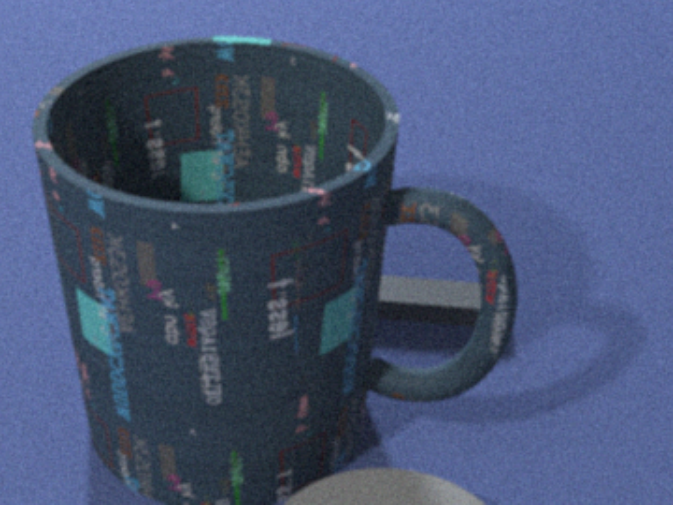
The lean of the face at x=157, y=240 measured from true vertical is 3°.
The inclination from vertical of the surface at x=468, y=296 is 90°.
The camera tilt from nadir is 55°.
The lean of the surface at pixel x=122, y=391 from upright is 4°.
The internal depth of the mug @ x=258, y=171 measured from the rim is 9.5 centimetres.
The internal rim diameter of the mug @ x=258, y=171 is 9.0 centimetres.
